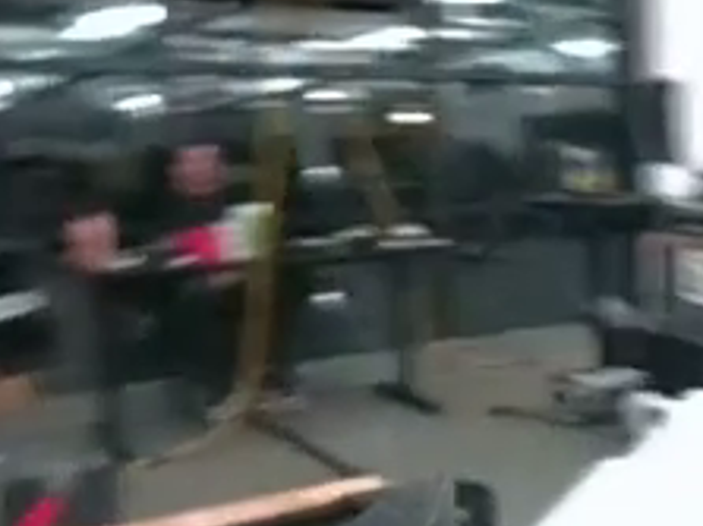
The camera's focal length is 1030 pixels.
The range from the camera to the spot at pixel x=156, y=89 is 4699mm.
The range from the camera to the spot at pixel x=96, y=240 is 4425mm.
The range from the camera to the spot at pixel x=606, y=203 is 4541mm.
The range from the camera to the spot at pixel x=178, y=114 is 4717mm.
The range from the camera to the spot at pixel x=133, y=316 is 4490mm.
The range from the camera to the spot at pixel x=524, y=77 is 5083mm.
